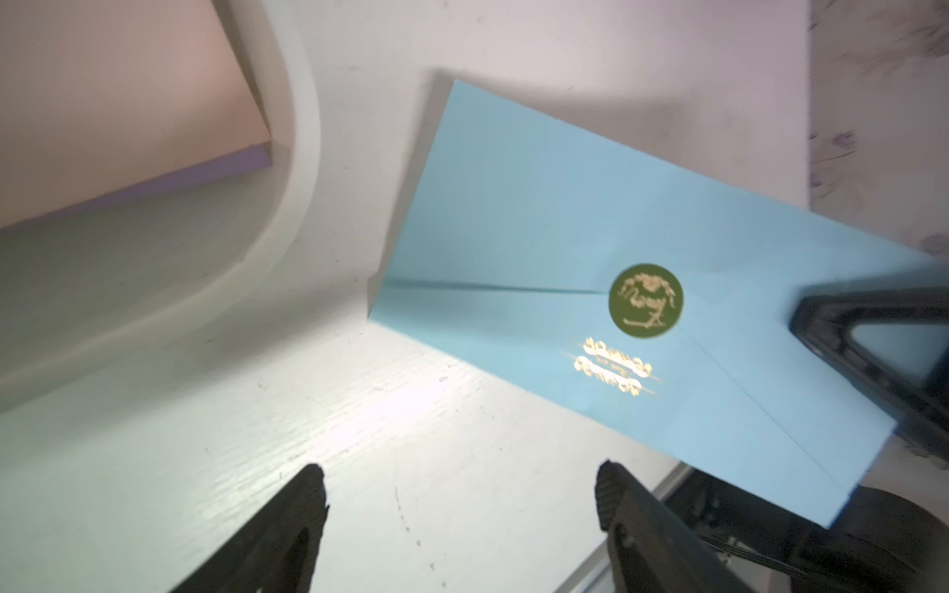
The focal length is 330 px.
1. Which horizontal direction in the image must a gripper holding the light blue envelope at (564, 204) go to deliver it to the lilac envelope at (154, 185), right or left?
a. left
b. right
a.
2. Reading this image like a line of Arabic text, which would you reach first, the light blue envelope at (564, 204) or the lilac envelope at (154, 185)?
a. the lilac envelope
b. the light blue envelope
b.
